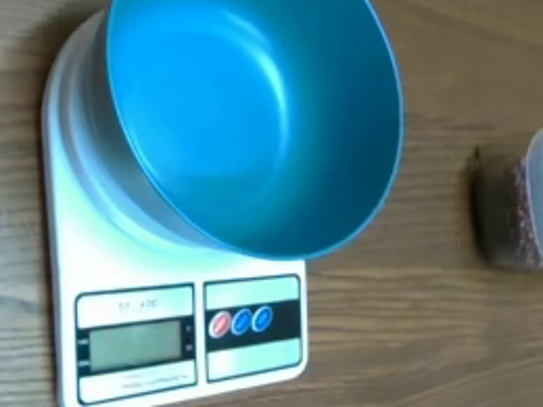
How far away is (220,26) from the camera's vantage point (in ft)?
1.21

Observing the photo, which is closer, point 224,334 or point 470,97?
point 224,334

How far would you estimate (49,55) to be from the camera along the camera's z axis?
35.9 centimetres

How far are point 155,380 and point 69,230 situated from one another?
0.09m

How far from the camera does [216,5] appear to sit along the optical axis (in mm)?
362

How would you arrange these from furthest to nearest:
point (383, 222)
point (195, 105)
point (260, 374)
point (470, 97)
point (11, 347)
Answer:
point (470, 97), point (383, 222), point (260, 374), point (195, 105), point (11, 347)

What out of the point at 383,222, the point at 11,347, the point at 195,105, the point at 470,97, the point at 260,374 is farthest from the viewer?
the point at 470,97

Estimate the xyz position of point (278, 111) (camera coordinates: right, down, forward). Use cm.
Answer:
(0.4, -5.2, 38.9)

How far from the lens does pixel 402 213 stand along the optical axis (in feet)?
1.65

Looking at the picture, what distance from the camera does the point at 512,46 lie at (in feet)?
2.04

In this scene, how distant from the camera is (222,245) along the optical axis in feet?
0.92

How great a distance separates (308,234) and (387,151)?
0.06 m

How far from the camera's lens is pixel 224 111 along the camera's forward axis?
0.37 meters

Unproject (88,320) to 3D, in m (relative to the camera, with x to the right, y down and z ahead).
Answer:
(-0.090, 0.057, 0.328)

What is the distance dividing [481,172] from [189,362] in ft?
1.04

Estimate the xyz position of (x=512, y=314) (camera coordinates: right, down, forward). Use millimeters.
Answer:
(196, 91, 560)

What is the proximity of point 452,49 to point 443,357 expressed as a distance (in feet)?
0.83

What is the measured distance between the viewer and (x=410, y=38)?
1.772 feet

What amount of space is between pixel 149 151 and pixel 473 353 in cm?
31.7

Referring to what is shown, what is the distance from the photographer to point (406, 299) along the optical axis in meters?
0.49

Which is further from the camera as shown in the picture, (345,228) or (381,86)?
(381,86)

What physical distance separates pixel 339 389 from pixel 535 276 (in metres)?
0.24
